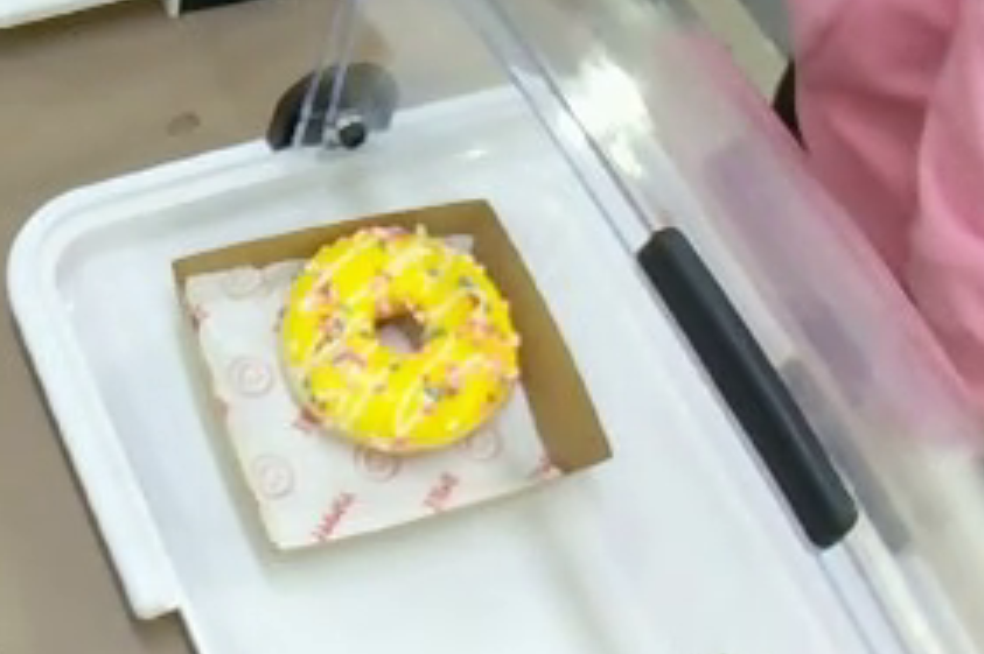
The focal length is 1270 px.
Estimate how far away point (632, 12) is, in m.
0.398
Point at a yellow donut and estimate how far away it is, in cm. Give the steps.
Pixel: (400, 403)
Edge pixels: (281, 339), (516, 339)
Size in the image = 516 - 281 = 235 px
Real size: about 9.4 cm
Depth = focal length * real size / size in the image = 1270 * 9.4 / 235 = 50.8 cm
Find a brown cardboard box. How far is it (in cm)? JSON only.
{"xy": [572, 438], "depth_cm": 49.2}
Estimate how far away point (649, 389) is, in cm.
53.5
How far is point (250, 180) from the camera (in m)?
0.533
